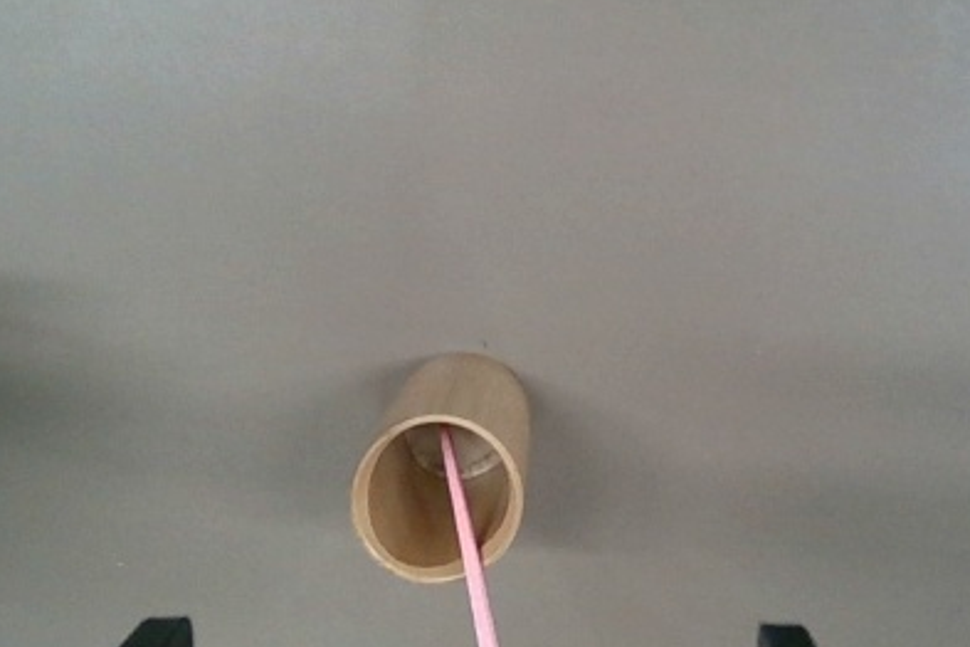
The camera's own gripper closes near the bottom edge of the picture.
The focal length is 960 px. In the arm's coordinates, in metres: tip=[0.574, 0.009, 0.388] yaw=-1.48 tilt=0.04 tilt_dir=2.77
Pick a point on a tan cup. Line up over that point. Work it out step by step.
Tan cup: pixel (403, 514)
Spot straight below the gripper: (534, 300)
Gap right in the image ≈ -0.064 m
Gap up in the image ≈ -0.096 m
Image right, in the arm's axes = (cos(yaw), sin(yaw)) = (cos(-1.48), sin(-1.48)) = (0.091, -0.996)
Image up, in the arm's axes = (-sin(yaw), cos(yaw)) = (0.996, 0.091)
Move = gap right × image right + gap up × image up = -0.064 × (0.091, -0.996) + (-0.096) × (0.996, 0.091) = (-0.101, 0.055) m
Goal = tip + move = (0.574, 0.009) + (-0.101, 0.055) = (0.473, 0.064) m
Length of the move = √((-0.101)² + 0.055²) = 0.115 m
Lined up before moving (within 0.02 m)? 0.115 ≥ 0.02, so no
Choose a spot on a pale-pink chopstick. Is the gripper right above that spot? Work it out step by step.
Pale-pink chopstick: pixel (485, 630)
Spot straight below the gripper: (534, 300)
Gap right in the image ≈ -0.017 m
Gap up in the image ≈ -0.112 m
Image right, in the arm's axes = (cos(yaw), sin(yaw)) = (cos(-1.48), sin(-1.48)) = (0.091, -0.996)
Image up, in the arm's axes = (-sin(yaw), cos(yaw)) = (0.996, 0.091)
Move = gap right × image right + gap up × image up = -0.017 × (0.091, -0.996) + (-0.112) × (0.996, 0.091) = (-0.113, 0.007) m
Goal = tip + move = (0.574, 0.009) + (-0.113, 0.007) = (0.461, 0.016) m
Length of the move = √((-0.113)² + 0.007²) = 0.113 m
Lined up (within 0.02 m)? 0.113 ≥ 0.02, so no
